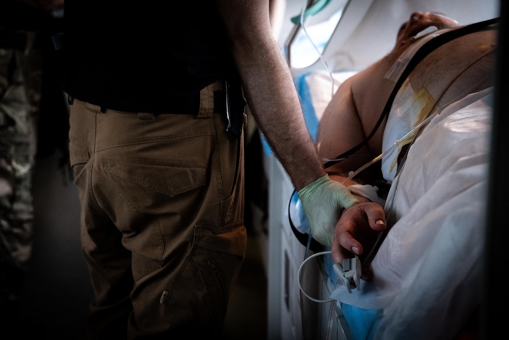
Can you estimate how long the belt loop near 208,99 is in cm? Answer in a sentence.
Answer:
It's about 8.4 centimetres long.
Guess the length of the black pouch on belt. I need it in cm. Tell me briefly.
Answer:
Looks like 13.3 centimetres.
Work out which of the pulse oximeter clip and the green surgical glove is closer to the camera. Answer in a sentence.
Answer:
The pulse oximeter clip is closest.
